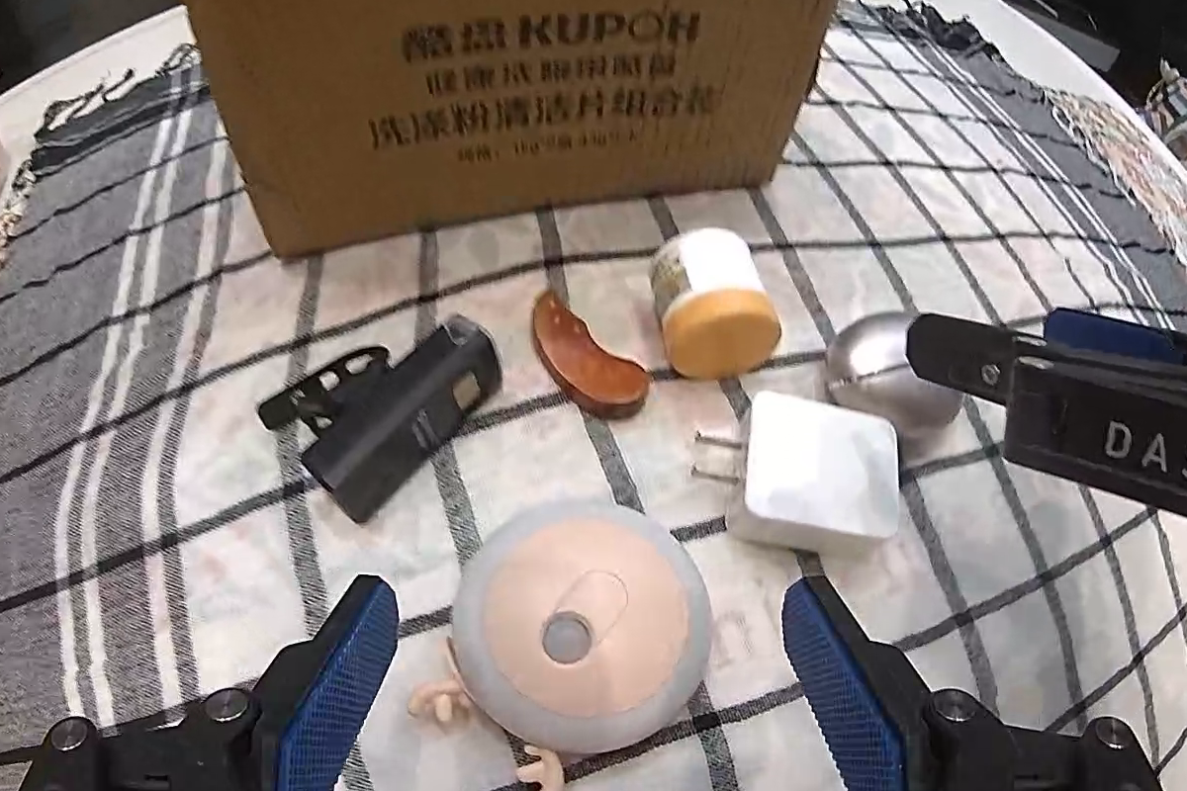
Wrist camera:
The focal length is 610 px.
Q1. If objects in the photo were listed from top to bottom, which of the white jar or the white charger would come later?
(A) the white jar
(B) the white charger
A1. B

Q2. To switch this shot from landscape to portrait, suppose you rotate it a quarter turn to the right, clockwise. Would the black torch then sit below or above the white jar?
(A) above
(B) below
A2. A

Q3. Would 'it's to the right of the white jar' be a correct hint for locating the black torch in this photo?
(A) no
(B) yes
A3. A

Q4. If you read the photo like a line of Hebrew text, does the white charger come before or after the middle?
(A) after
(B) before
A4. B

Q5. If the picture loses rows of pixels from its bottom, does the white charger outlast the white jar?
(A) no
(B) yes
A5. A

